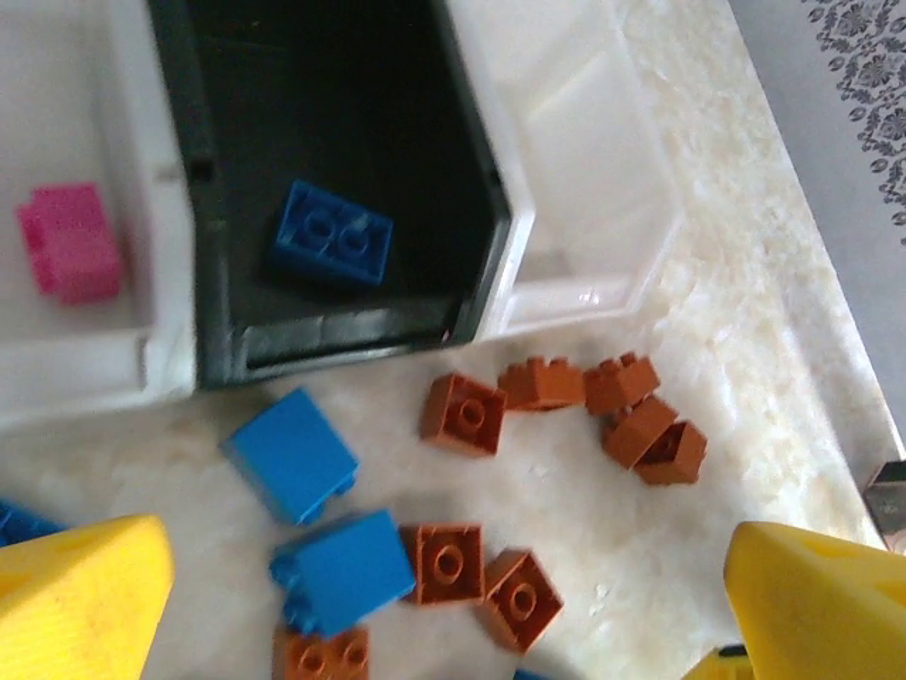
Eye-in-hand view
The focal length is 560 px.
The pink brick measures 3cm across.
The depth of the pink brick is 18cm.
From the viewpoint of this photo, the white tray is 17cm away.
